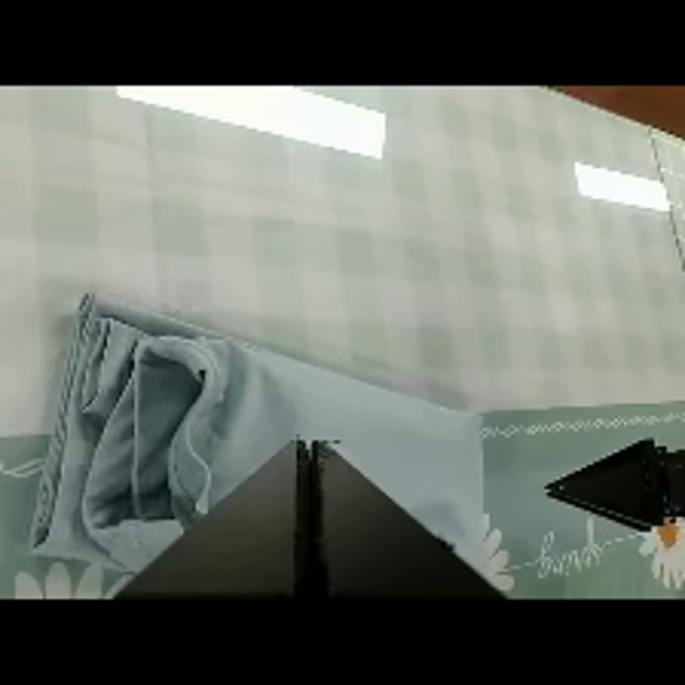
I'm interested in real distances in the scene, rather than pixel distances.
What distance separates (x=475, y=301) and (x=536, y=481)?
167mm

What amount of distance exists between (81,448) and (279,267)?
0.648 ft

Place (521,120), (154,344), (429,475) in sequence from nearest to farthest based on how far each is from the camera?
1. (154,344)
2. (429,475)
3. (521,120)

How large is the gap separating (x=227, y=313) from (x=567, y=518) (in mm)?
364

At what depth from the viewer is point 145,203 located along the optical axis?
0.487 meters

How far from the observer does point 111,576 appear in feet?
1.356

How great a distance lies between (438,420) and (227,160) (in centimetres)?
26.0

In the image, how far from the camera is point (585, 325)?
745 millimetres

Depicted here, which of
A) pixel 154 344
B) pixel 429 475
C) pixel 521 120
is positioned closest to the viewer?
pixel 154 344

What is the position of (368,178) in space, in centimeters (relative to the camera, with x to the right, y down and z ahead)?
(4.1, -14.7, 61.6)

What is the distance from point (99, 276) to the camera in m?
0.454

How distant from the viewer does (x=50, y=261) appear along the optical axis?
0.439 metres

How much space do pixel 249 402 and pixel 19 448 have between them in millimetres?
146

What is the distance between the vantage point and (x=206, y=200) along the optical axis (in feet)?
1.691

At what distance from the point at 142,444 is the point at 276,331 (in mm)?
132

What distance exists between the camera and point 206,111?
535 mm

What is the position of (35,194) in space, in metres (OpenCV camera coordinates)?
(-0.172, -0.097, 0.444)

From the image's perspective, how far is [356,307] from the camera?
57.2 centimetres

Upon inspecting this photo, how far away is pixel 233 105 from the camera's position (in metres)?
0.551

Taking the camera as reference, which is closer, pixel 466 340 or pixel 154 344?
pixel 154 344

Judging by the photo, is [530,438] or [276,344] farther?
[530,438]

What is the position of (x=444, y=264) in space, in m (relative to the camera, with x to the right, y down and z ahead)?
(0.110, -0.079, 0.645)
